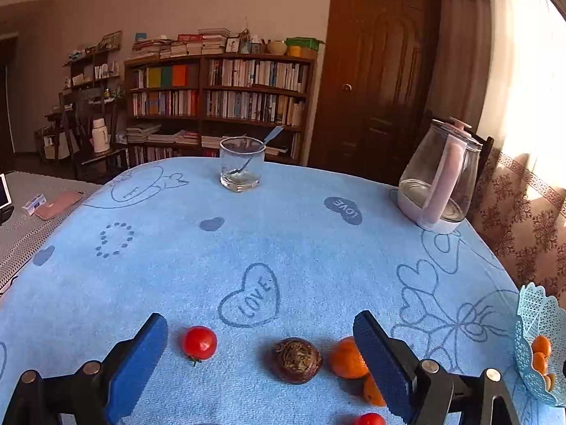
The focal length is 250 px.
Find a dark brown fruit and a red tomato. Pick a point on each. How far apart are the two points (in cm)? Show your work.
Dark brown fruit: at (296, 360), depth ≈ 17.8 cm
Red tomato: at (199, 342), depth ≈ 18.2 cm
Offset in the image plane ≈ 7.6 cm
Depth offset = 18.2 − 17.8 = 0.4 cm
Distance = √(offset in the image plane² + depth offset²) = √(7.6² + 0.4²) = 7.6 cm
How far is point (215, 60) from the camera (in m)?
1.520
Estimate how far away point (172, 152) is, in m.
2.016
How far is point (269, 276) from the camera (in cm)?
27.2
